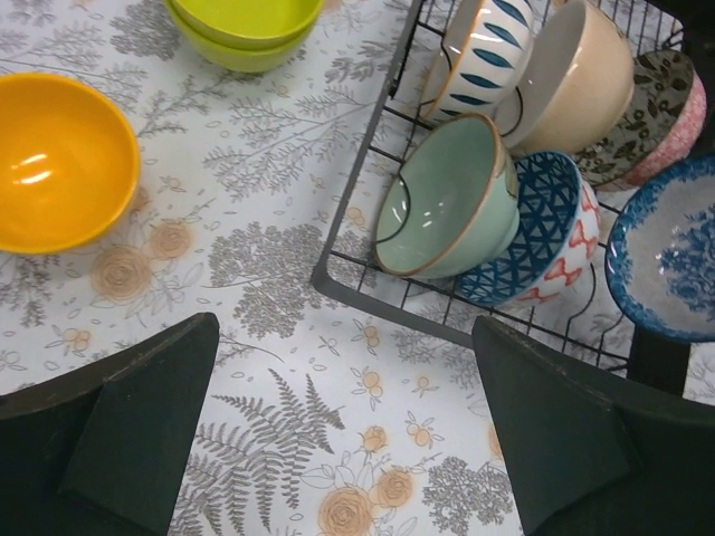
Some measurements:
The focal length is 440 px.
Operator: How far from the camera would you say the blue-and-red patterned bowl seen at 541,232 is (cm)? Reply in plain English.
Robot: In this image, the depth of the blue-and-red patterned bowl seen at 541,232 is roughly 34.1 centimeters.
Operator: The spot at pixel 675,284 to the blue-and-red patterned bowl seen at 541,232, how far (cm)? Reply in plain English.
Robot: Measured point to point, the spot at pixel 675,284 and the blue-and-red patterned bowl seen at 541,232 are 9.4 centimeters apart.
Operator: Which is farther from the spot the photo was taken from, the spot at pixel 362,335 or the spot at pixel 513,448? Reply in plain English.
Robot: Between the spot at pixel 362,335 and the spot at pixel 513,448, the object deeper in the scene is the spot at pixel 362,335.
Operator: How far is the pale-green bowl seen at 438,199 from the spot at pixel 513,448 (cm)? Reply in plain English.
Robot: The spot at pixel 513,448 lies at a distance from the pale-green bowl seen at 438,199 of about 23.7 centimeters.
Operator: Between the spot at pixel 434,392 and the spot at pixel 362,335, what's the distance (cm)? Reply in plain English.
Robot: The direct distance between the spot at pixel 434,392 and the spot at pixel 362,335 works out to 7.4 centimeters.
Operator: Compute the depth difference, the spot at pixel 57,54 minus the spot at pixel 24,108. [cm] Reply in plain English.
Robot: The spot at pixel 57,54 sits deeper in the scene than the spot at pixel 24,108, by 5.1 centimeters.
Operator: Tell me the distance between the camera and the pale-green bowl seen at 438,199. [cm] Reply in plain English.
Robot: The pale-green bowl seen at 438,199 sits 32.8 centimeters from the camera.
